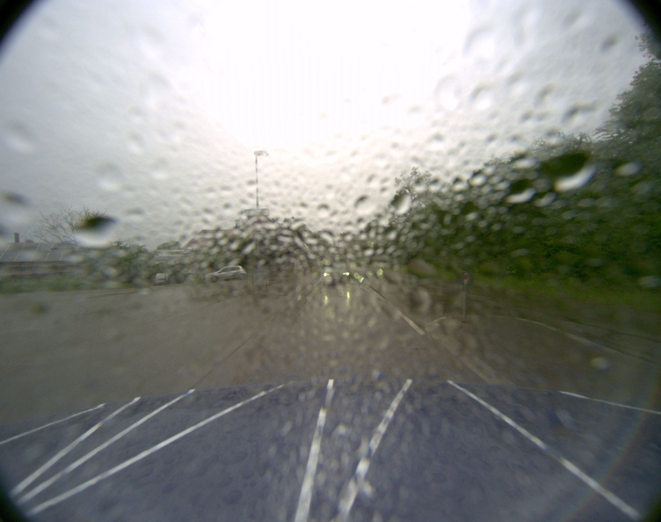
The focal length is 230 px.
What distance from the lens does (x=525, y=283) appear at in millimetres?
10927

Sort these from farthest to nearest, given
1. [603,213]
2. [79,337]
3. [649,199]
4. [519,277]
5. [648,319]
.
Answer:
1. [519,277]
2. [603,213]
3. [649,199]
4. [648,319]
5. [79,337]

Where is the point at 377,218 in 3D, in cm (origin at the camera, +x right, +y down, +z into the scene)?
(1367, -1347, 6902)

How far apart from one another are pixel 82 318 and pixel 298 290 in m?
8.36

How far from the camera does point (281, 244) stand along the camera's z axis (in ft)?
91.8

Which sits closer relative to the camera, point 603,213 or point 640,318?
point 640,318

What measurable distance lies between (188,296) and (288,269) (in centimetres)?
1849

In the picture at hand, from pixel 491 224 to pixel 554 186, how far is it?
9.59 feet

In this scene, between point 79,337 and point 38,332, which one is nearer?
point 79,337

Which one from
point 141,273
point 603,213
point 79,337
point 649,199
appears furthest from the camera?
point 141,273

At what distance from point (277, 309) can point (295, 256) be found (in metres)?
22.2

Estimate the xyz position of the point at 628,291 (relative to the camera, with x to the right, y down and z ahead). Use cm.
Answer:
(893, 84, 699)

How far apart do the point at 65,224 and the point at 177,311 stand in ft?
95.4

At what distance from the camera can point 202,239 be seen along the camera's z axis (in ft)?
110

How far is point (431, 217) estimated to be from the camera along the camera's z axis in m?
21.0

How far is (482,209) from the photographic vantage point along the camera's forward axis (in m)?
13.8

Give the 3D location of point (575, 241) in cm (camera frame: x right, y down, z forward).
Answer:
(909, -82, 866)

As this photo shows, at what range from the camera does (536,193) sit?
10.8 metres

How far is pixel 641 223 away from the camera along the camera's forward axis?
714 cm

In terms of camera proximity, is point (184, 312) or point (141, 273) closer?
point (184, 312)

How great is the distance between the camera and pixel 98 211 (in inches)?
1078

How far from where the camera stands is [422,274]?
1971cm

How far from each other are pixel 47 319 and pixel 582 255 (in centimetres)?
1779
